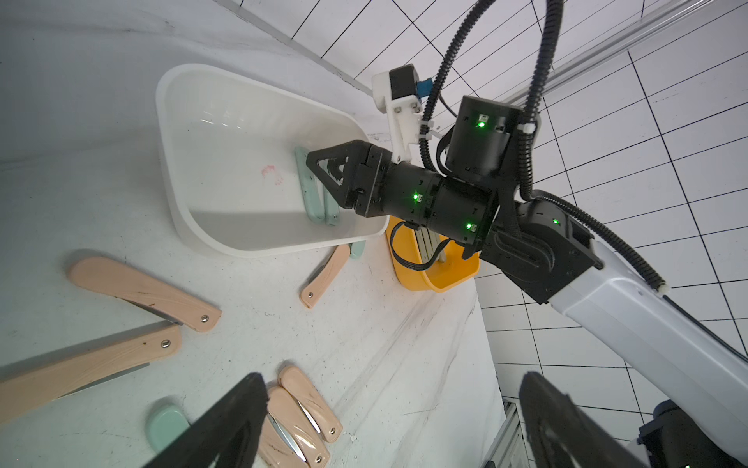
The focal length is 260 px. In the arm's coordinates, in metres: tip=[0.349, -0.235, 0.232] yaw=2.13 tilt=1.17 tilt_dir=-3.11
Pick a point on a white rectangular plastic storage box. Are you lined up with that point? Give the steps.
White rectangular plastic storage box: pixel (235, 124)
Where the gripper would land if lowered vertically: (192, 377)
Error right in the image ≈ -0.028 m, after correcting for the viewing angle (in raw pixels, the point is right of the landing spot)
Error up in the image ≈ 0.237 m
Image right, in the arm's axes = (cos(yaw), sin(yaw)) = (cos(2.13), sin(2.13)) = (-0.531, 0.848)
Image up, in the arm's axes = (-sin(yaw), cos(yaw)) = (-0.848, -0.531)
Move = error right × image right + error up × image up = -0.028 × (-0.531, 0.848) + 0.237 × (-0.848, -0.531) = (-0.186, -0.150) m
Target = tip + move = (0.349, -0.235) + (-0.186, -0.150) = (0.163, -0.385) m
Distance to move = √((-0.186)² + (-0.150)²) = 0.239 m
Lined up (within 0.02 m)? 0.239 ≥ 0.02, so no
